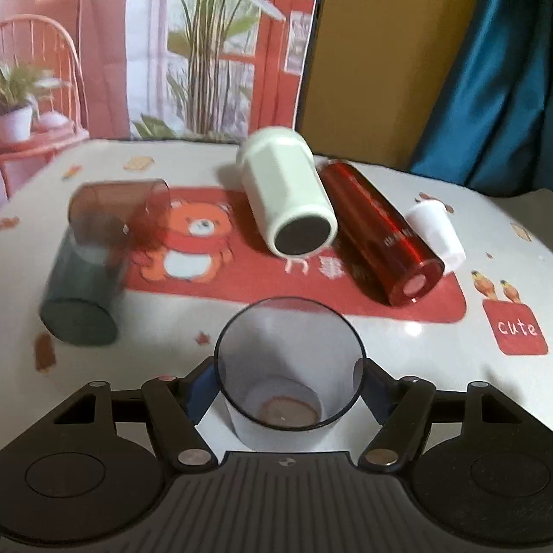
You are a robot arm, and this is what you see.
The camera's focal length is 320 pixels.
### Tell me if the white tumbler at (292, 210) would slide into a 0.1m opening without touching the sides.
Yep

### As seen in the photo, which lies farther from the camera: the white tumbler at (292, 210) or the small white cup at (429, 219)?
The small white cup

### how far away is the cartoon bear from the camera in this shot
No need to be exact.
0.33m

